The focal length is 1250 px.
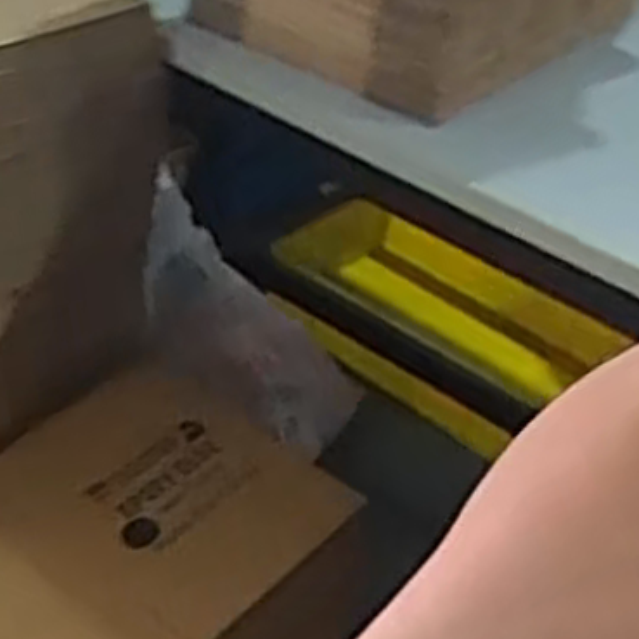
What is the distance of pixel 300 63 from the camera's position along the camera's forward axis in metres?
1.107

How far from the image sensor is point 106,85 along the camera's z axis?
3.671 ft

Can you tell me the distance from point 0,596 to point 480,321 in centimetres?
124.7

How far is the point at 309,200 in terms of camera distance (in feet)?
6.902

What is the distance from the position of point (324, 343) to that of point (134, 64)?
0.752m

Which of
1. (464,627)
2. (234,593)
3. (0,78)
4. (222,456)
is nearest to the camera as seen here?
(464,627)

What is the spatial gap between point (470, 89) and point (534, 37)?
8.7 centimetres

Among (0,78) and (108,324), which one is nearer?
(0,78)

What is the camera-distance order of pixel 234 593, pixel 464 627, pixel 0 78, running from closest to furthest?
1. pixel 464 627
2. pixel 0 78
3. pixel 234 593

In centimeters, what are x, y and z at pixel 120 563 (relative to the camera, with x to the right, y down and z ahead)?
(-18.1, 22.1, 114.4)

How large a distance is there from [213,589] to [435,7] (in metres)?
0.546

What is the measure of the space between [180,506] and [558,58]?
549mm

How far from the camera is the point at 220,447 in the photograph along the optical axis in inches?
49.91

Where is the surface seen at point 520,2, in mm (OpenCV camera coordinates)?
(176, -279, 1109)

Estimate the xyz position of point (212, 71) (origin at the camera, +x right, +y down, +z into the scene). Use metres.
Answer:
(-0.099, -0.230, 1.146)

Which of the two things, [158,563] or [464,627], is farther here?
[158,563]

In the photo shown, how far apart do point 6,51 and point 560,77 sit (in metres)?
0.514

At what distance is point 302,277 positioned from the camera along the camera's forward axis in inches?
84.88

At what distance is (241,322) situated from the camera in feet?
5.624

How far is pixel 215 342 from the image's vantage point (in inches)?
65.91

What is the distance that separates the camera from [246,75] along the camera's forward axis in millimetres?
1132

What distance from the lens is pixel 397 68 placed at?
42.16 inches
